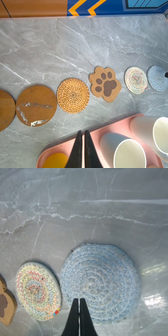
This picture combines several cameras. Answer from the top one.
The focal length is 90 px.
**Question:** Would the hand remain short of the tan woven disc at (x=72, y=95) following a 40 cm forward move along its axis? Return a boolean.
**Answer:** false

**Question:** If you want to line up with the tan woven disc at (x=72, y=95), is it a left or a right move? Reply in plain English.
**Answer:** To center on the tan woven disc at (x=72, y=95), the arm must translate left.

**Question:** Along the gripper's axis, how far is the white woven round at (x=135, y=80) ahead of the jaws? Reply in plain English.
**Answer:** Depth-wise, along the approach, the white woven round at (x=135, y=80) lies in front of the fingers by 28 cm.

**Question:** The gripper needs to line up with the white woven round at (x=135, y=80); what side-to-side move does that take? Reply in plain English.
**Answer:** The left-right offset of the white woven round at (x=135, y=80) with respect to the end effector is 21 cm to the right.

